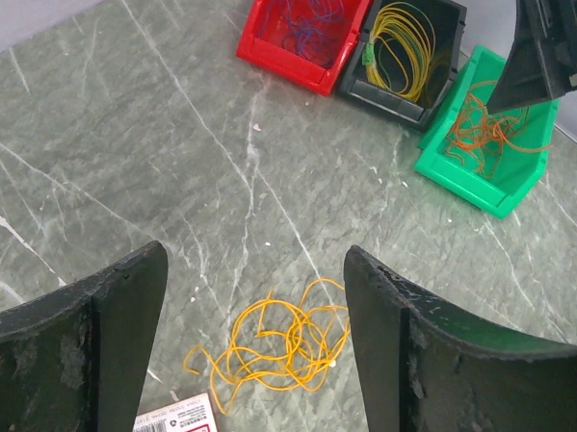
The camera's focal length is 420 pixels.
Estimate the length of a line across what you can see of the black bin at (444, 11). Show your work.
Physical span ≈ 12.2 cm
Edges: (360, 32), (456, 76)
Span in pixels = √((456 − 360)² + (76 − 32)²) = 106 px
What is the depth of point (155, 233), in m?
0.408
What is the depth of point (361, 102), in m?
0.503
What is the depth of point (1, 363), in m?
0.058
